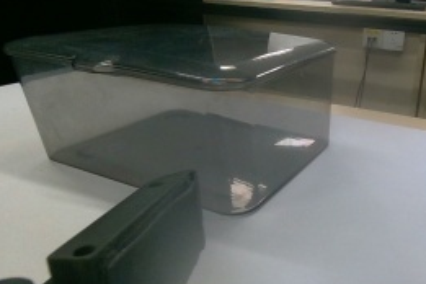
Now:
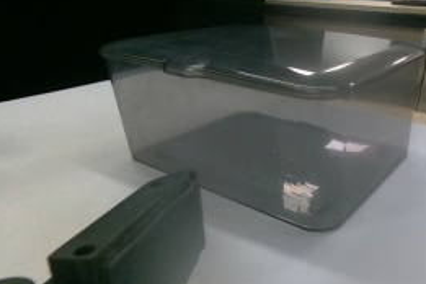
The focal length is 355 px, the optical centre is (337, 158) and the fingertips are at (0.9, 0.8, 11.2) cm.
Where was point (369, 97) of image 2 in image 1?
[277, 89]
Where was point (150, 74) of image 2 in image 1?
[62, 71]
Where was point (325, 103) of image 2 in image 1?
[231, 95]
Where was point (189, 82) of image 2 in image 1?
[103, 78]
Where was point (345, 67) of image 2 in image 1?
[253, 61]
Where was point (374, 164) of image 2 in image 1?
[292, 152]
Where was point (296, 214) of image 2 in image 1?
[213, 201]
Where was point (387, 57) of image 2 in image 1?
[299, 52]
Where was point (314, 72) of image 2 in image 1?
[222, 66]
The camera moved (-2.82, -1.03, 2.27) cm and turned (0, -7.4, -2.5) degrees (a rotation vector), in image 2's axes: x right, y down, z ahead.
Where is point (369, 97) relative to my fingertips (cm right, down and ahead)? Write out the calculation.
In image 1: (277, 89)
Lens distortion: small
Without the rotation = (277, 89) rotated by (0, 7.4, 2.5) degrees = (326, 88)
Parallax in x = 326 - 369 = -43 px
Pixels from centre = 326 - 337 = -11 px
Depth = (focal length * move right - pixels from centre * move ahead) / parallax = (355 * (-2.82) - (-11) * 2.27) / (-43) = (-1001.1 - (-24.97)) / (-43) = -976.13 / (-43) = 22.7 cm
Right of the camera = (x - centre x) * depth / focal length = (369 - 337) * 22.7 / 355 = 2.0 cm
Down from the camera = (y - centre y) * depth / focal length = (97 - 158) * 22.7 / 355 = -3.9 cm
From the fingertips = (right, down, depth) - fingertips = (2.0, -3.9, 22.7) - (0.9, 0.8, 11.2) = (1.1, -4.7, 11.5) cm
Between the fingers? no
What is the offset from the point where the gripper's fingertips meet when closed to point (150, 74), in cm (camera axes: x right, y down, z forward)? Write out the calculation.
In image 1: (62, 71)
Lens distortion: small, but the point shifts too little to triangulate reliably
Depth by eye: about 26.7 cm
Right of the camera: about -14.2 cm
Down from the camera: about -6.4 cm
From the fingertips = (right, down, depth) - fingertips = (-14.2, -6.4, 26.7) - (0.9, 0.8, 11.2) = (-15.1, -7.2, 15.5) cm
Between the fingers? no
